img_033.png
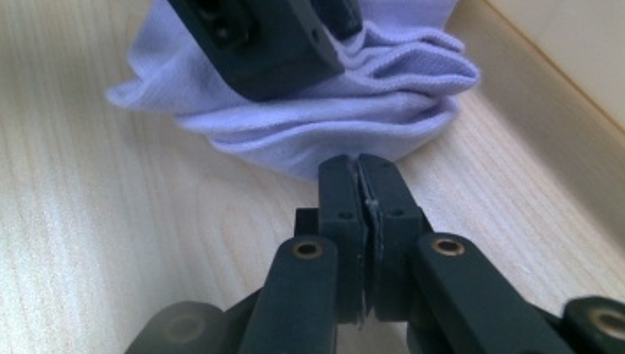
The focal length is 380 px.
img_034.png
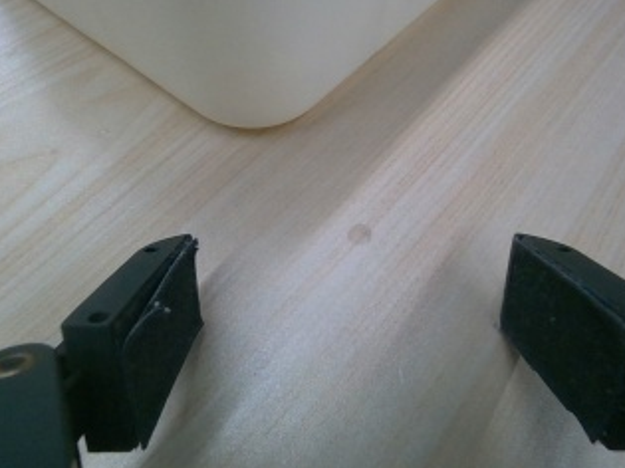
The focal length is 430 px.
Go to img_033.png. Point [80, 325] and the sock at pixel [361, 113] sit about 9.4 cm from each other.
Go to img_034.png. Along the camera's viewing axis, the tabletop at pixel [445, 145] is 13.1 cm out.
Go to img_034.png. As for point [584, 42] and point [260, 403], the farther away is point [584, 42].
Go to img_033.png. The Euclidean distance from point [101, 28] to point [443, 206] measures 14.1 cm.
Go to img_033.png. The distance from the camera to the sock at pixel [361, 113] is 8.8 cm.
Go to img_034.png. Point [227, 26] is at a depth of 10.0 cm.
